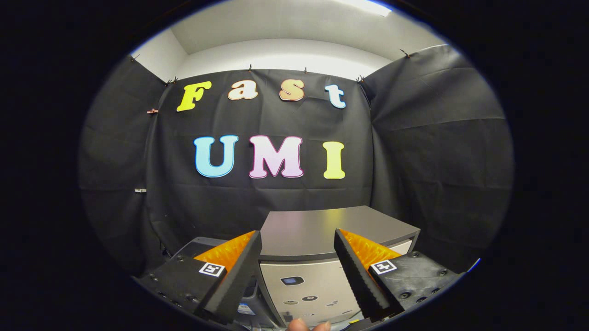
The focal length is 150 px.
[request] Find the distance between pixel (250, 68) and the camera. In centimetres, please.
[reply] 96.1cm.
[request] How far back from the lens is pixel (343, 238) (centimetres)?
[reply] I'd say 12.2cm.
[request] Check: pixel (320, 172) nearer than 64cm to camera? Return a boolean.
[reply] False
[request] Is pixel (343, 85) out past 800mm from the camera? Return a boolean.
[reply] True
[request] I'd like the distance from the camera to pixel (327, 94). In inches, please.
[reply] Somewhere near 42.5in.
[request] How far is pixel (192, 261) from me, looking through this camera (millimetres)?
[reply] I'd estimate 61mm.
